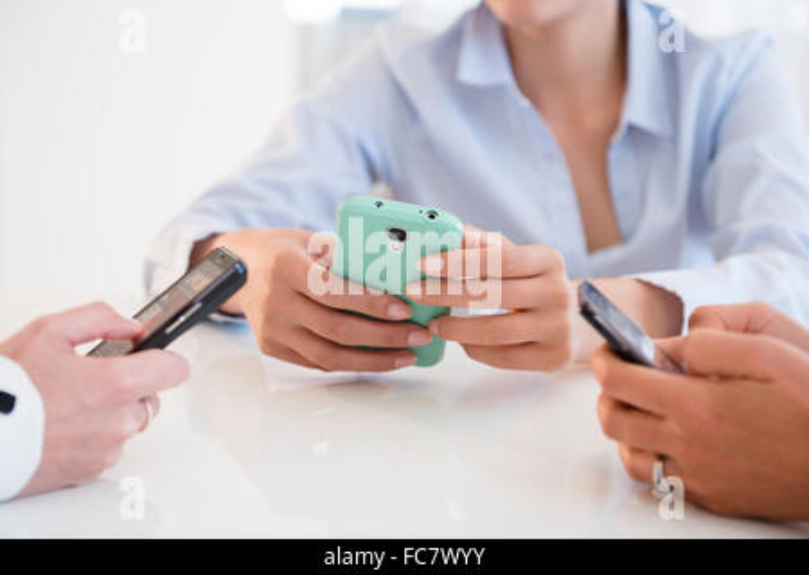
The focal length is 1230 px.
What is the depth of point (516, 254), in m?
0.78
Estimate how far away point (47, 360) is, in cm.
68.6
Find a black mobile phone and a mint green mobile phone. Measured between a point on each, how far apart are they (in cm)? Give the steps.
Black mobile phone: pixel (182, 304), depth: about 70.7 cm
Mint green mobile phone: pixel (394, 252), depth: about 77.1 cm
Gap in the image plane: about 12.6 cm
Depth gap = 77.1 - 70.7 = 6.4 cm
Straight-line distance = sqrt(gap in the image plane^2 + depth gap^2) = sqrt(12.6^2 + 6.4^2) = 14.1 cm
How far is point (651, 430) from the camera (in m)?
0.68
